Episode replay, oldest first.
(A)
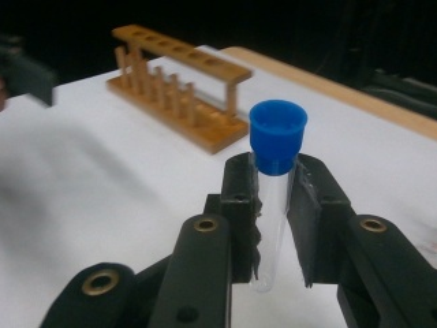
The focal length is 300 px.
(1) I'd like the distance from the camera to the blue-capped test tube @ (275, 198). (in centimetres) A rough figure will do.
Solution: 8
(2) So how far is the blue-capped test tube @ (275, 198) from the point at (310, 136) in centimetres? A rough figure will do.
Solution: 32
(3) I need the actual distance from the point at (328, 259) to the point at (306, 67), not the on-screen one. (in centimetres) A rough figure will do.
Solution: 161
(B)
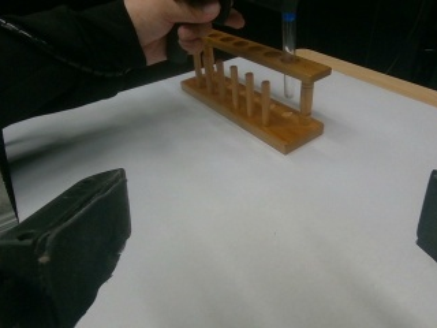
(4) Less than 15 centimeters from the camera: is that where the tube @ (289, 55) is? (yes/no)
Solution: No
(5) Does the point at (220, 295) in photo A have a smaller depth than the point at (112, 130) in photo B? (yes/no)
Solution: Yes
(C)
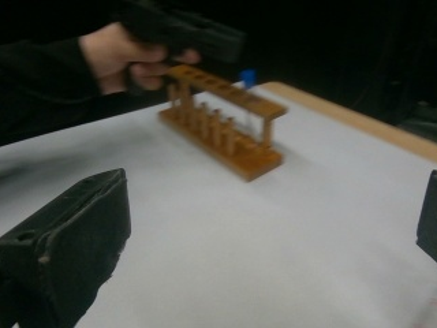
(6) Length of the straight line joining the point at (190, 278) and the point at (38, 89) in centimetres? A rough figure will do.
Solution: 27
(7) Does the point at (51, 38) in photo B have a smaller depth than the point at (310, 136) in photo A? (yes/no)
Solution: Yes
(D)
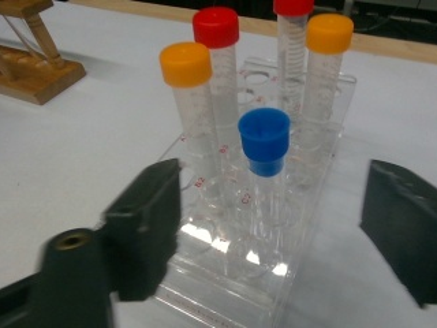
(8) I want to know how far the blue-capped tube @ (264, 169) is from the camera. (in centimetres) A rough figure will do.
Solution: 10
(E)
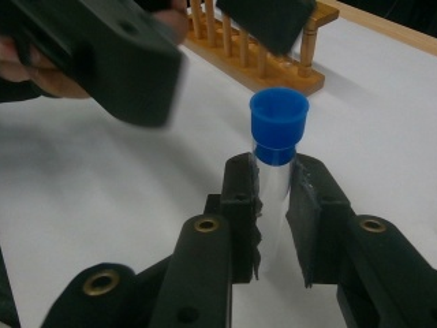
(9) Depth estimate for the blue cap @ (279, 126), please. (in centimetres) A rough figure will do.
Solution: 7
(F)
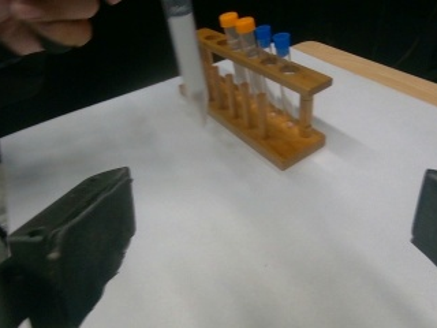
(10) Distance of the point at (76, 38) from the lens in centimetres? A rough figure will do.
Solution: 23
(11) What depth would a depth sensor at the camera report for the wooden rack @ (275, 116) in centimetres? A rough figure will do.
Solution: 37
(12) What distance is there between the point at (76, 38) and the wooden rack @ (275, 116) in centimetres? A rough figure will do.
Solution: 23
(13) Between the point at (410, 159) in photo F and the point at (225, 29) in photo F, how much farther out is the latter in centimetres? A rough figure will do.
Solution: 5
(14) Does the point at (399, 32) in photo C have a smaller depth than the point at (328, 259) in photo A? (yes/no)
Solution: No
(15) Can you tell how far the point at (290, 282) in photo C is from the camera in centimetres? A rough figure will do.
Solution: 26
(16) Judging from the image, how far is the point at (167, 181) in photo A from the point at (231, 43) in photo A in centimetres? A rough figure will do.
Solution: 139
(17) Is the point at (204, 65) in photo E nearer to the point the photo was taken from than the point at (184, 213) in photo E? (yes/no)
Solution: No
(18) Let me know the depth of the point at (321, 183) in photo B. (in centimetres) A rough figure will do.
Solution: 29
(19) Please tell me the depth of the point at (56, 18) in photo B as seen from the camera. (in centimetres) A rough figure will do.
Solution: 30
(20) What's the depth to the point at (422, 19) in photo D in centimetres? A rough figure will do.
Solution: 164
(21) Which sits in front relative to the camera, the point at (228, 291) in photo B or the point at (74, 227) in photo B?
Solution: point at (74, 227) in photo B
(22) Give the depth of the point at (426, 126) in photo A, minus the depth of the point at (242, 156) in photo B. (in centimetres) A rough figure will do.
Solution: 9
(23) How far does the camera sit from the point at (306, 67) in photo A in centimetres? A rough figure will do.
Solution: 153
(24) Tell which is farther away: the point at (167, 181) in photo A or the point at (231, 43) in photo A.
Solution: point at (231, 43) in photo A
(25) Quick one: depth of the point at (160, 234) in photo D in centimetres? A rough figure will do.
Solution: 8
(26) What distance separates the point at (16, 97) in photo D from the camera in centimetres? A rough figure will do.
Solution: 34
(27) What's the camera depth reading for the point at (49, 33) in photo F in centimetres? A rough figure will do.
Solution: 22
